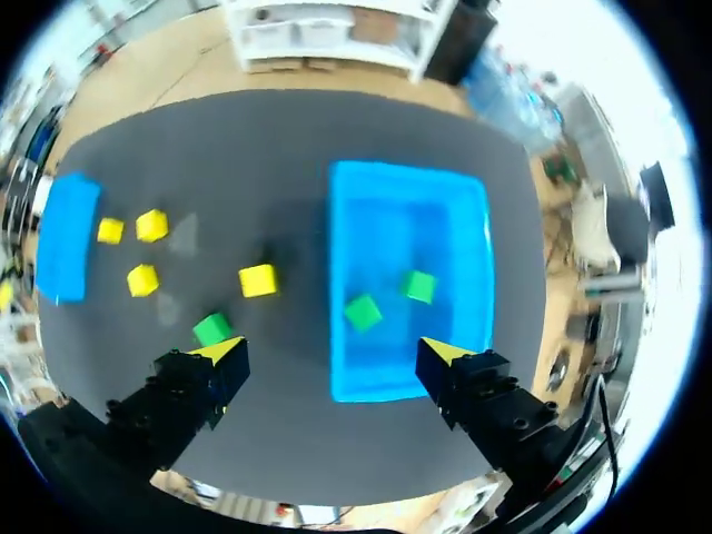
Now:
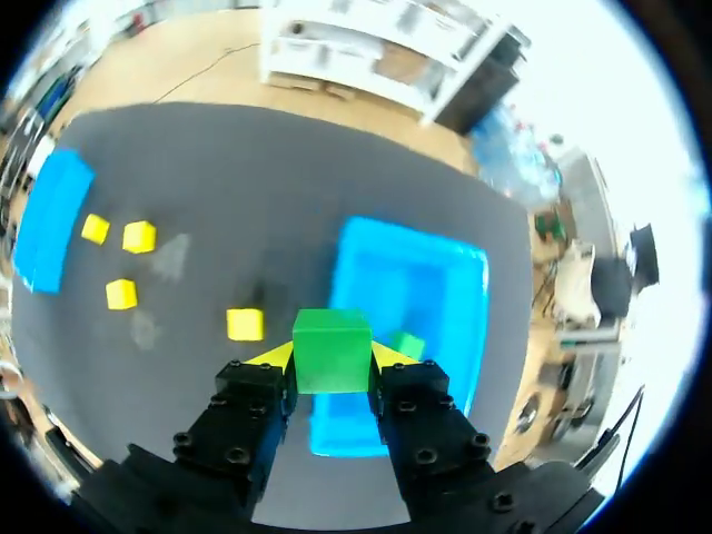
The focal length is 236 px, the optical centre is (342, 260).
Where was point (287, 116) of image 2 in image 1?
[269, 92]
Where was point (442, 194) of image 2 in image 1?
[431, 135]
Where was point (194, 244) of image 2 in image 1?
[202, 220]
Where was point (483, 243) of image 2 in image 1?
[481, 175]
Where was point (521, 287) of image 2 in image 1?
[529, 218]
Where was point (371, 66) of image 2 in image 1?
[345, 34]
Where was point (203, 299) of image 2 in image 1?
[218, 269]
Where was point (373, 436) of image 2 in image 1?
[397, 382]
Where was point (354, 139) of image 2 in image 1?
[336, 99]
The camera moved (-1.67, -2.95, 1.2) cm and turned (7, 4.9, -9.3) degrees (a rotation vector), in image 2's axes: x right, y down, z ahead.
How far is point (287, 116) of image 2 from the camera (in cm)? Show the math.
Same point in image 1: (269, 92)
Lens distortion: too large to triangulate
Depth: about 29.9 cm
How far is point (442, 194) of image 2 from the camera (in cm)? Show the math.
Same point in image 1: (431, 135)
Lens distortion: too large to triangulate
Depth: about 32.3 cm
